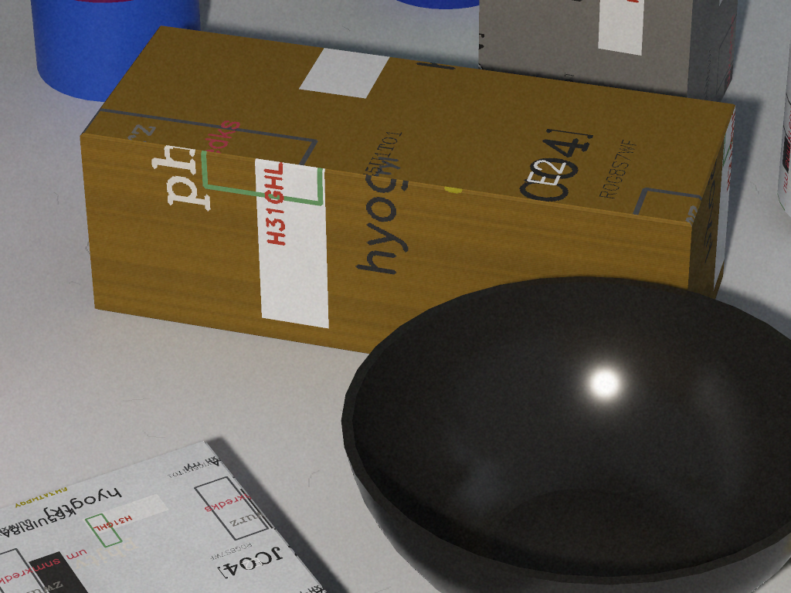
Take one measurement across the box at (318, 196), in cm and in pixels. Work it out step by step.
True size ≈ 20.1 cm
Edges: (82, 164), (724, 252)
Size in the image = √((724 − 82)² + (252 − 164)²) = 648 px
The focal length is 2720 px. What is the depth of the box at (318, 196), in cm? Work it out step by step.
Distance from the camera = focal length × true size / size in the image = 2720 × 20.1 / 648 = 84.4 cm
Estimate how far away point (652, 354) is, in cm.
78.6
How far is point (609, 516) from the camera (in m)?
0.768
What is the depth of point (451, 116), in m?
0.829
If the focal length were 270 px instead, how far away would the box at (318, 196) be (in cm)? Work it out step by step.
Distance from the camera = focal length × true size / size in the image = 270 × 20.1 / 648 = 8.4 cm
